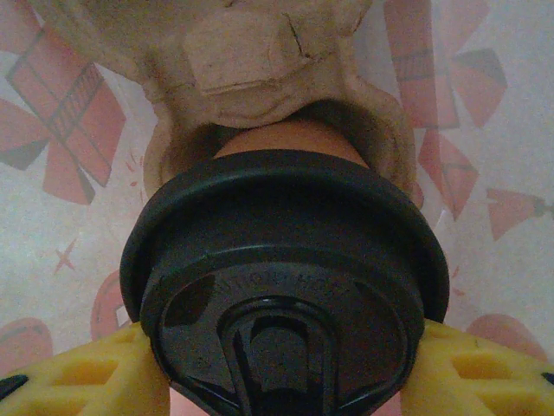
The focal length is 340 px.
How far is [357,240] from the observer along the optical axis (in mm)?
68

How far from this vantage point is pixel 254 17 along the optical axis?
0.09 metres

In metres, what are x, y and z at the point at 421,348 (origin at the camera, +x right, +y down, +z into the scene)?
(0.031, 0.031, 0.073)

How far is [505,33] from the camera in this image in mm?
127

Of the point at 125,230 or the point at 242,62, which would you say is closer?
the point at 242,62

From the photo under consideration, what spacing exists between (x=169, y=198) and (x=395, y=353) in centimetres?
6.1

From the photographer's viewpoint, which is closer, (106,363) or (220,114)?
(106,363)

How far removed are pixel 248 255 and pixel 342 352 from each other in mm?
35

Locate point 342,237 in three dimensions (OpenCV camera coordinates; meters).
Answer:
(0.013, 0.006, 0.066)

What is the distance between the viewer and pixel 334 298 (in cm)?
6.9

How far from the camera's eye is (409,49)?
0.13m

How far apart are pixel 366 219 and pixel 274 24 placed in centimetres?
6.0

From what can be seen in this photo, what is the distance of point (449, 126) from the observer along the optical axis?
15.0 cm

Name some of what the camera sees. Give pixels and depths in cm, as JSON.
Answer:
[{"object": "pulp carrier", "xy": [251, 61], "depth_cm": 9.7}, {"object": "takeout coffee", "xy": [285, 260], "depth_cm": 6.3}]

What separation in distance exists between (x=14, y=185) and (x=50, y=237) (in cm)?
3.5

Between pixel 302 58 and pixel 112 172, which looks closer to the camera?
pixel 302 58

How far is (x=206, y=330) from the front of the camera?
0.08 metres

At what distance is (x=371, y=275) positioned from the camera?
2.56 inches
